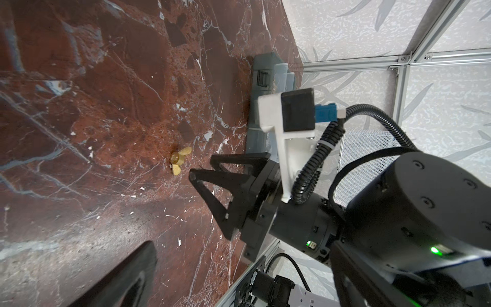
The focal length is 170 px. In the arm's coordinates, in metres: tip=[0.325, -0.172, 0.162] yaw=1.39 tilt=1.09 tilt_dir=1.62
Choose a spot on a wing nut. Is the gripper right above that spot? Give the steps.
Wing nut: at (179, 161)
Where the gripper would land: (106, 190)
Error right in the image ≈ 0.076 m
Error up in the image ≈ 0.008 m
Image right, in the arm's axes = (cos(yaw), sin(yaw)) = (cos(1.39), sin(1.39)) = (0.180, 0.984)
Image up, in the arm's axes = (-sin(yaw), cos(yaw)) = (-0.984, 0.180)
Move = error right · image right + error up · image up = 0.076 · (0.180, 0.984) + 0.008 · (-0.984, 0.180) = (0.006, 0.076) m
Target = tip + move = (0.325, -0.172) + (0.006, 0.076) = (0.331, -0.096) m
Distance to move = √(0.006² + 0.076²) = 0.076 m
Lined up (within 0.02 m)? 0.076 ≥ 0.02, so no
